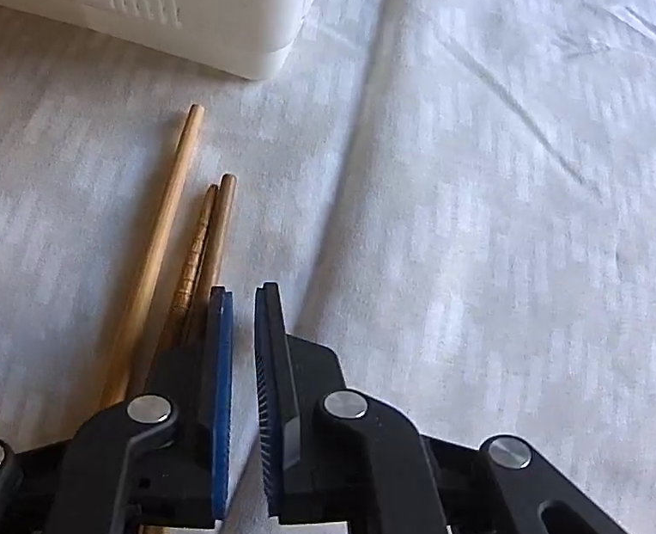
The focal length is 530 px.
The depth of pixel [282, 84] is 15.5 cm.
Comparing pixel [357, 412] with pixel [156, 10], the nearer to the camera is pixel [357, 412].
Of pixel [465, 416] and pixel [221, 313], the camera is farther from pixel [465, 416].
